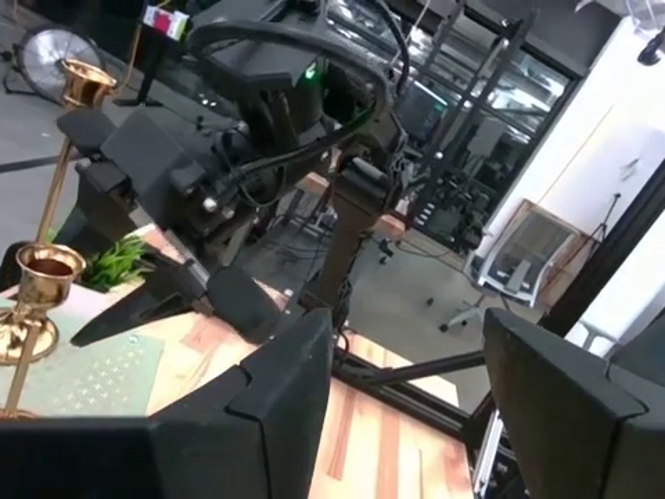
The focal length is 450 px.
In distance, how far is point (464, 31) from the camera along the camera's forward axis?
401.2 centimetres

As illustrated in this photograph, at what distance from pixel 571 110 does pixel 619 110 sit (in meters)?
0.381

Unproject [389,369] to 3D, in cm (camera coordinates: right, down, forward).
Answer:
(10.8, 22.2, 82.4)

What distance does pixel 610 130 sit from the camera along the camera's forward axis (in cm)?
360.2

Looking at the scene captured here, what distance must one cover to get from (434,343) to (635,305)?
1740 mm

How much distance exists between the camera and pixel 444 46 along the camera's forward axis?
407.2cm

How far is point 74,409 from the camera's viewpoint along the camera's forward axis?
37.2 cm

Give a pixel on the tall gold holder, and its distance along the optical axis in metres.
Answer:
(87,81), 0.300 metres

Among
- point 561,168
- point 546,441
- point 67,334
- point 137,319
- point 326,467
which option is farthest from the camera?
point 561,168

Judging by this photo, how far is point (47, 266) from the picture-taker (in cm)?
29.9

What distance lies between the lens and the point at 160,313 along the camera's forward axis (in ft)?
0.962

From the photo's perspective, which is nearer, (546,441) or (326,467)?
(546,441)

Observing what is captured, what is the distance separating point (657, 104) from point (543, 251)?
154.5 cm

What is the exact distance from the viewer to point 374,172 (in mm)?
532

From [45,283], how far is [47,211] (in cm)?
8.5

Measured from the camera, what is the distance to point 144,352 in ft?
1.504

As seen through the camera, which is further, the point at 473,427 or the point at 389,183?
the point at 473,427

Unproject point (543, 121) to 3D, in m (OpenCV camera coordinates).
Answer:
(1.903, -1.155, 3.883)
